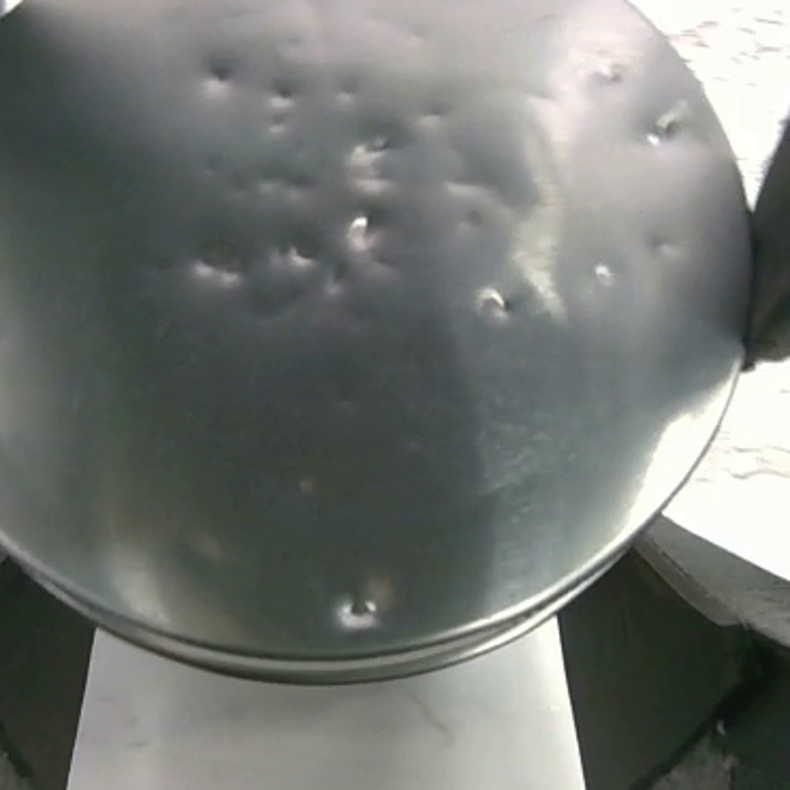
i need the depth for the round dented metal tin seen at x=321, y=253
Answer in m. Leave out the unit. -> 0.076
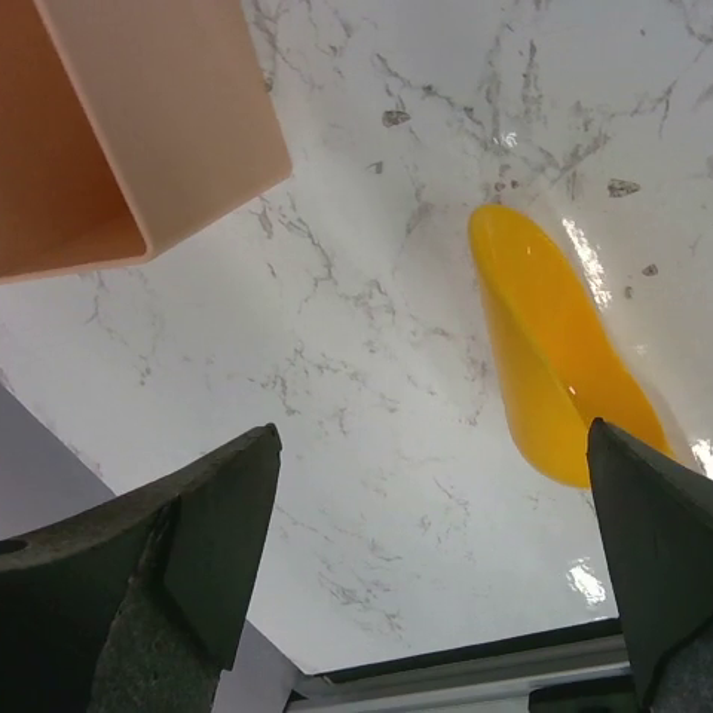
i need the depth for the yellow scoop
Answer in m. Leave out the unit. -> 0.178
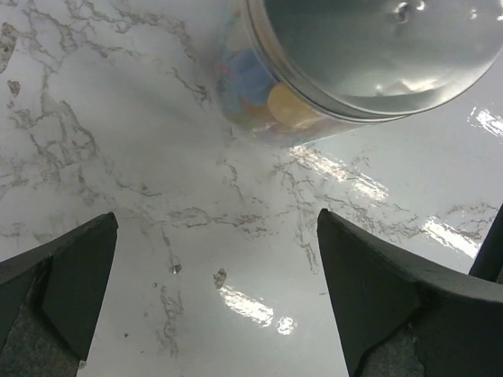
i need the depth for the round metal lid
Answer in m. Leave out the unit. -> 0.098
